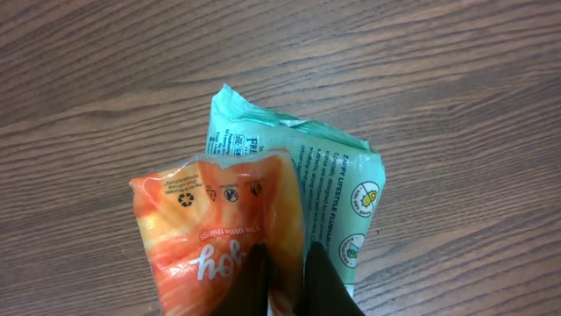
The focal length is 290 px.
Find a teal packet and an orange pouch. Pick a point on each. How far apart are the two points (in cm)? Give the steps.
Teal packet: pixel (339, 167), depth ≈ 9.8 cm
Orange pouch: pixel (216, 204), depth ≈ 8.4 cm
Difference in the image plane ≈ 4.0 cm
Depth difference = 9.8 − 8.4 = 1.4 cm
Straight-line distance = √(difference in the image plane² + depth difference²) = √(4.0² + 1.4²) = 4.2 cm
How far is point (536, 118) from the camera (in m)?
0.206
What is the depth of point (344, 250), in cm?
10.0
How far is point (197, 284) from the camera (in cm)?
8.8
